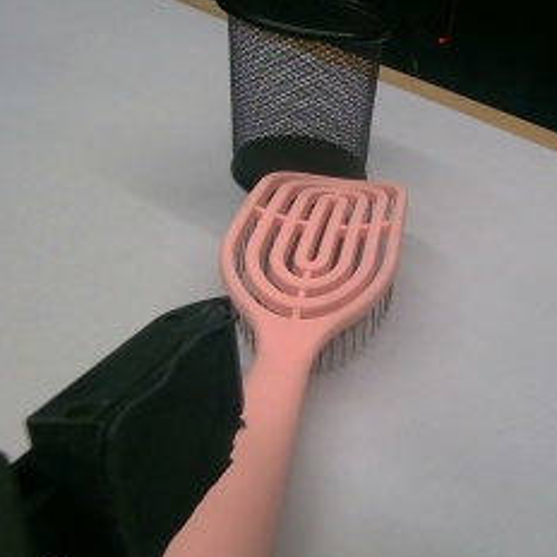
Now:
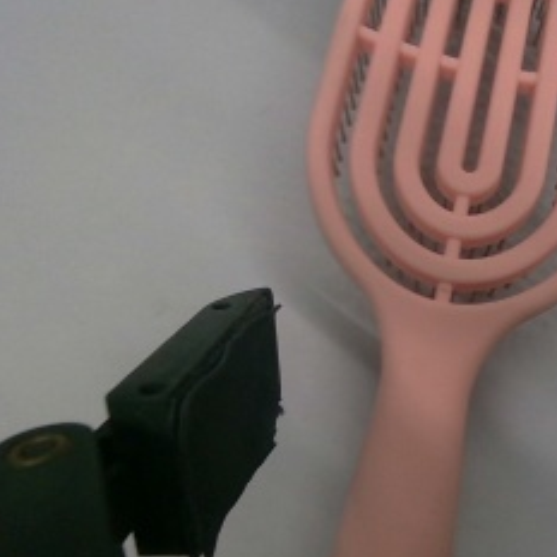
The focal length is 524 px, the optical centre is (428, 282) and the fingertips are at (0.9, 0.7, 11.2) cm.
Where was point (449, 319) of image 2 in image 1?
[298, 327]
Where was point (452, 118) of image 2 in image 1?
[302, 239]
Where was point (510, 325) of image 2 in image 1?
[332, 329]
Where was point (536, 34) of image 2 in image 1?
[348, 211]
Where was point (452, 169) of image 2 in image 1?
[302, 260]
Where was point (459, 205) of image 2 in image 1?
[305, 275]
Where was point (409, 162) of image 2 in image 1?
[278, 258]
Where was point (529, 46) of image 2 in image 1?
[344, 216]
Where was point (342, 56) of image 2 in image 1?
[241, 212]
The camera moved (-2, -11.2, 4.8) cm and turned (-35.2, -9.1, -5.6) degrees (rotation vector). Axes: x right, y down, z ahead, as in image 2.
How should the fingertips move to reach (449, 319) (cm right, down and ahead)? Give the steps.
In image 1: (298, 327)
Lens distortion: small
Without the rotation = (298, 327) rotated by (35.2, 9.1, 5.6) degrees = (386, -32)
Disparity in y = -32 - 319 = -351 px
Pixels from centre = -32 - 282 = -314 px
Depth = (focal length * move down - pixels from centre * move ahead) / disparity = (524 * (-11.2) - (-314) * 4.8) / (-351) = (-5868.8 - (-1507.2)) / (-351) = -4361.6 / (-351) = 12.4 cm
Right of the camera = (x - centre x) * depth / focal length = (449 - 428) * 12.4 / 524 = 0.5 cm
Down from the camera = (y - centre y) * depth / focal length = (319 - 282) * 12.4 / 524 = 0.9 cm
From the fingertips = (right, down, depth) - fingertips = (0.5, 0.9, 12.4) - (0.9, 0.7, 11.2) = (-0.4, 0.2, 1.2) cm
Between the fingers? maybe
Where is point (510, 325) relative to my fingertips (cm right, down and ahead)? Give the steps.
In image 1: (332, 329)
Lens distortion: small
Without the rotation = (332, 329) rotated by (35.2, 9.1, 5.6) degrees = (424, -27)
Disparity in y = -27 - 325 = -352 px
Pixels from centre = -27 - 282 = -309 px
Depth = (focal length * move down - pixels from centre * move ahead) / disparity = (524 * (-11.2) - (-309) * 4.8) / (-352) = (-5868.8 - (-1483.2)) / (-352) = -4385.6 / (-352) = 12.5 cm
Right of the camera = (x - centre x) * depth / focal length = (510 - 428) * 12.5 / 524 = 2.0 cm
Down from the camera = (y - centre y) * depth / focal length = (325 - 282) * 12.5 / 524 = 1.0 cm
From the fingertips = (right, down, depth) - fingertips = (2.0, 1.0, 12.5) - (0.9, 0.7, 11.2) = (1.1, 0.3, 1.3) cm
Between the fingers? maybe
